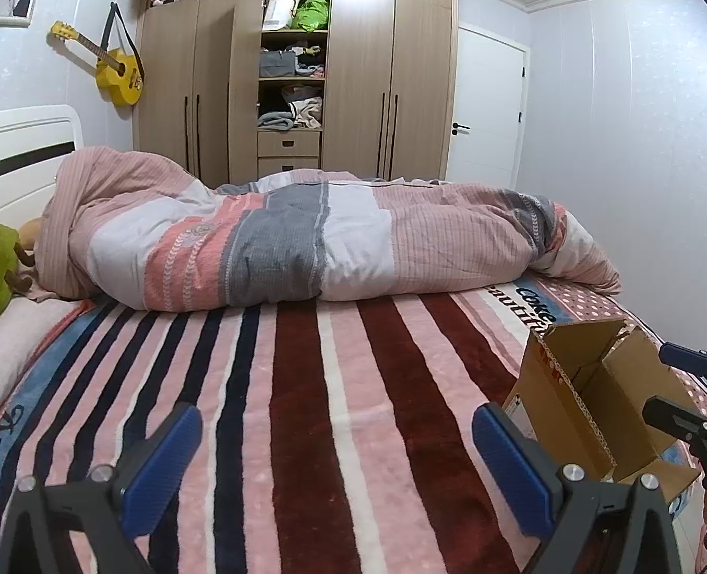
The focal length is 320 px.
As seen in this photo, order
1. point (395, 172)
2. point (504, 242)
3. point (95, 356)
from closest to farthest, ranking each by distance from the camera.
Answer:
point (95, 356) < point (504, 242) < point (395, 172)

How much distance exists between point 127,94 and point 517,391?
2252 millimetres

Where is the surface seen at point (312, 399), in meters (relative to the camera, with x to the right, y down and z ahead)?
(-0.052, 0.145, 0.395)

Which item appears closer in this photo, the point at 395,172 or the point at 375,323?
the point at 375,323

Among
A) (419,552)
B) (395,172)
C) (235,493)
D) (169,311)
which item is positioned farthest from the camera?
(395,172)

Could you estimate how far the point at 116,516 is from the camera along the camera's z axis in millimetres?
42

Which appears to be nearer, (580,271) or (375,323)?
(375,323)

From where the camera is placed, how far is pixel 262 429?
13.59 inches

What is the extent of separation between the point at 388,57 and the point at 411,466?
86.07 inches

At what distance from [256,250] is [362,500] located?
44.1 cm

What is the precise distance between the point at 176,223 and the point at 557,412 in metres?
0.709

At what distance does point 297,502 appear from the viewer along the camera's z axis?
270 mm

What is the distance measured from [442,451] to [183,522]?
30.1cm

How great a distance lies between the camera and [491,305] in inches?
25.84

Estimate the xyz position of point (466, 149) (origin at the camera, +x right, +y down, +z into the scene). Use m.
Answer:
(1.017, -1.244, 2.567)

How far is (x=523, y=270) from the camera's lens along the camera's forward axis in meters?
0.759

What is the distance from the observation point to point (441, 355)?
490 millimetres

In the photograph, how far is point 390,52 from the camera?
5.464 ft

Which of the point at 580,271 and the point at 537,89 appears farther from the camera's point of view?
the point at 537,89

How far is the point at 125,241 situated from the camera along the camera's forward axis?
19.60 inches

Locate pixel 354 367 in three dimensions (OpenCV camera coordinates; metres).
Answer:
(0.002, 0.118, 0.458)

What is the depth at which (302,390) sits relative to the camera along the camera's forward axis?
408 mm

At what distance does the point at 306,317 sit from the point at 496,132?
9.314 ft
